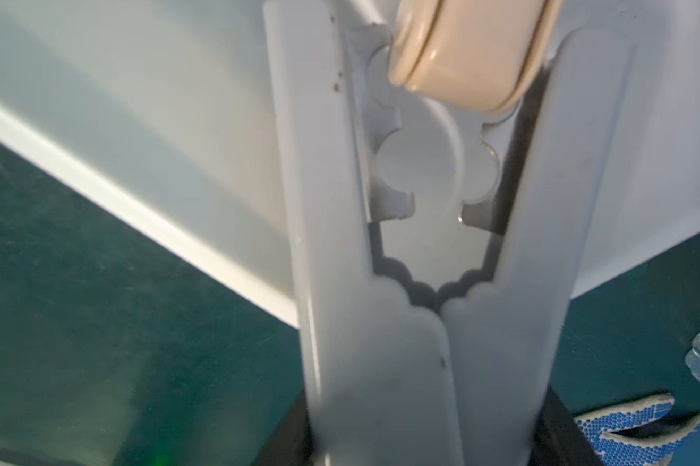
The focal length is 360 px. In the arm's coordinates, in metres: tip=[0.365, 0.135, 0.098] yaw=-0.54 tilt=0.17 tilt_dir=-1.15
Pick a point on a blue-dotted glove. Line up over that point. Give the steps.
Blue-dotted glove: pixel (634, 459)
Going straight down, the gripper lands at: (390, 209)
Gap right in the picture ≈ 0.212 m
Gap up in the picture ≈ -0.256 m
Picture right, in the arm's axes = (cos(yaw), sin(yaw)) = (cos(-0.54), sin(-0.54)) = (0.858, -0.514)
Picture up, in the arm's axes = (-sin(yaw), cos(yaw)) = (0.514, 0.858)
Move = gap right × picture right + gap up × picture up = 0.212 × (0.858, -0.514) + (-0.256) × (0.514, 0.858) = (0.050, -0.329) m
Goal = tip + move = (0.365, 0.135) + (0.050, -0.329) = (0.415, -0.194) m
Distance to move = √(0.050² + (-0.329)²) = 0.333 m
Lined up before the move (within 0.02 m)? 0.333 ≥ 0.02, so no
